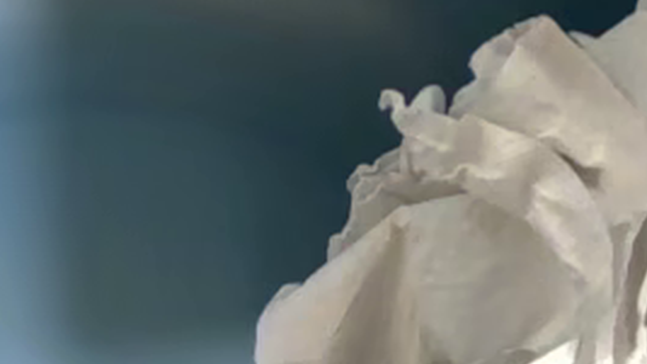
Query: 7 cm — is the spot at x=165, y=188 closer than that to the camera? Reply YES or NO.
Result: NO
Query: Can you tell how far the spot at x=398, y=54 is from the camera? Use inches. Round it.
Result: Around 4 in.
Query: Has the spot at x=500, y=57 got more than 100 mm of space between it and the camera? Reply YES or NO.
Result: NO
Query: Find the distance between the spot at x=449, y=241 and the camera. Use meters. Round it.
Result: It's 0.09 m away.
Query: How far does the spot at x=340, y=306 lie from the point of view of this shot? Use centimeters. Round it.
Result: The depth is 9 cm.
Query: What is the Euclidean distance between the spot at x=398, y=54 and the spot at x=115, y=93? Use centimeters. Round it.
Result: It comes to 4 cm.
